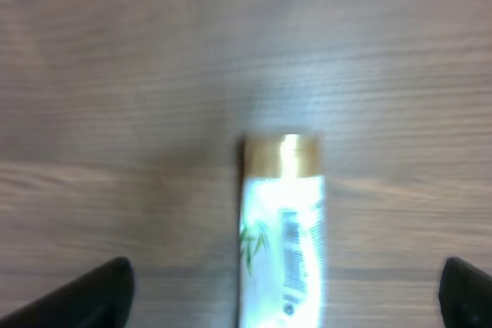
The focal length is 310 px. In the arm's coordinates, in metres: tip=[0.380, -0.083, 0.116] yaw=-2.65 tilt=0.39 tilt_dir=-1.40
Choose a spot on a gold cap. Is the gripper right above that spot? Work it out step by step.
Gold cap: pixel (281, 155)
Going straight down, the gripper lands at: (261, 212)
Offset right in the image ~ 0.011 m
Offset up in the image ~ 0.033 m
Image right, in the arm's axes = (cos(yaw), sin(yaw)) = (cos(-2.65), sin(-2.65)) = (-0.882, -0.472)
Image up, in the arm's axes = (-sin(yaw), cos(yaw)) = (0.472, -0.882)
Move = offset right * image right + offset up * image up = 0.011 * (-0.882, -0.472) + 0.033 * (0.472, -0.882) = (0.006, -0.034) m
Goal = tip + move = (0.380, -0.083) + (0.006, -0.034) = (0.386, -0.117) m
Length of the move = sqrt(0.006**2 + (-0.034)**2) = 0.035 m
Lined up (within 0.02 m)? 0.035 >= 0.02, so no
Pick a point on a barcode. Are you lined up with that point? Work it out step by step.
Barcode: pixel (294, 255)
Going straight down, the gripper lands at: (261, 212)
Offset right in the image ~ 0.019 m
Offset up in the image ~ -0.026 m
Image right, in the arm's axes = (cos(yaw), sin(yaw)) = (cos(-2.65), sin(-2.65)) = (-0.882, -0.472)
Image up, in the arm's axes = (-sin(yaw), cos(yaw)) = (0.472, -0.882)
Move = offset right * image right + offset up * image up = 0.019 * (-0.882, -0.472) + (-0.026) * (0.472, -0.882) = (-0.029, 0.014) m
Goal = tip + move = (0.380, -0.083) + (-0.029, 0.014) = (0.351, -0.069) m
Length of the move = sqrt((-0.029)**2 + 0.014**2) = 0.032 m
Lined up (within 0.02 m)? 0.032 >= 0.02, so no
